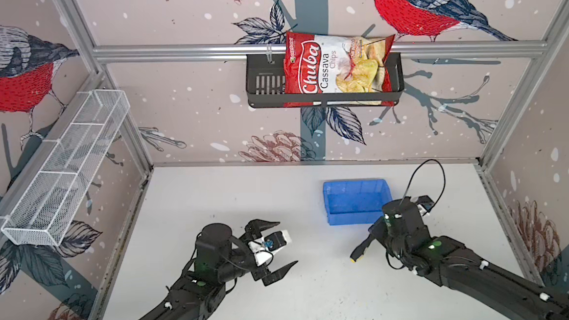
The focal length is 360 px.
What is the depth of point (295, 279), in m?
0.957
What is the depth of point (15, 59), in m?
0.727
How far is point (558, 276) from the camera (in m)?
0.939
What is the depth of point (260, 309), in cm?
90.9
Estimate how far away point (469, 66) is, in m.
1.005
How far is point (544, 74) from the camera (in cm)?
98.1
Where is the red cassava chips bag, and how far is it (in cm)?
(316, 63), 89.1 cm
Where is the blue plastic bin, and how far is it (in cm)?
(347, 203), 111.0 cm
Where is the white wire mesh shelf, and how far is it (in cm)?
(50, 205), 72.6 cm
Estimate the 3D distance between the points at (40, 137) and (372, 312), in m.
0.877
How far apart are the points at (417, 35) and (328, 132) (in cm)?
39.5
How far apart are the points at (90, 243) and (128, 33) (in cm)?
56.6
